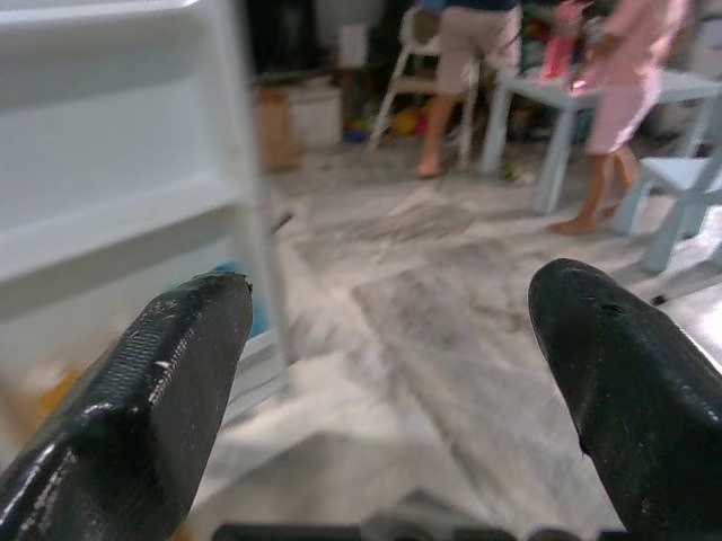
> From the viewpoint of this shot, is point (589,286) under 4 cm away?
Nope.
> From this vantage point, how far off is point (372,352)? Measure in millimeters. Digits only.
1208
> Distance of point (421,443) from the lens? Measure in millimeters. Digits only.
980
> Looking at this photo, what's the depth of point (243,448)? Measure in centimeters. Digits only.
99.2
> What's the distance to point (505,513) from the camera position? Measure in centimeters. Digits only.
86.5
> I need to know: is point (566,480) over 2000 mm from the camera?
Nope.
